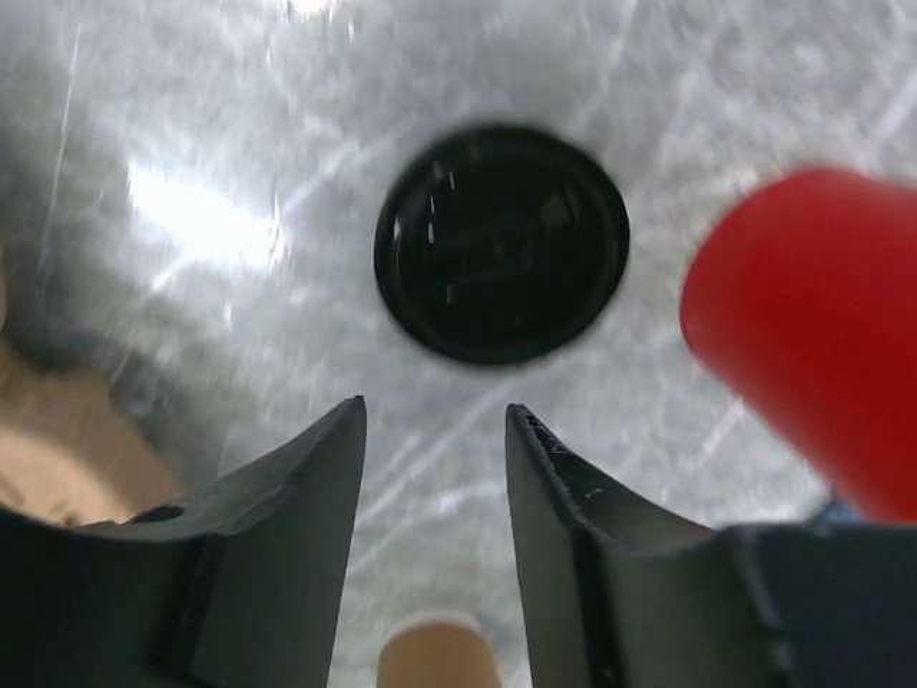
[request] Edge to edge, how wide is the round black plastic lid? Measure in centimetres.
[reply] Around 8.9 cm
